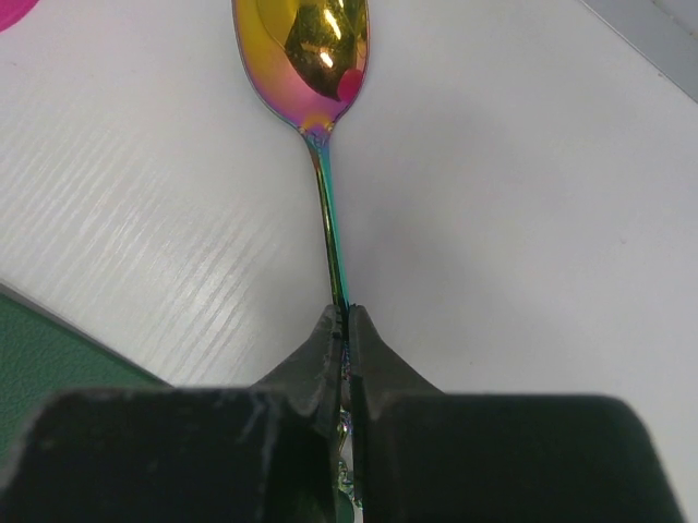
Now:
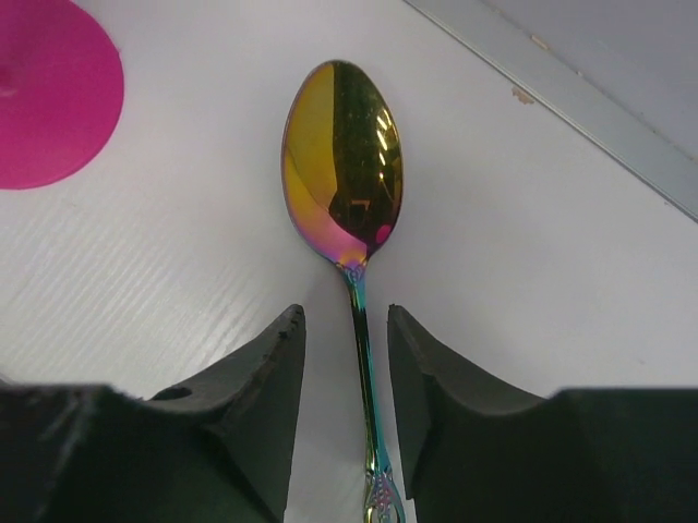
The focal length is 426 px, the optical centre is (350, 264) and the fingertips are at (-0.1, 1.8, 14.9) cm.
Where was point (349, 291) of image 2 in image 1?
[314, 164]
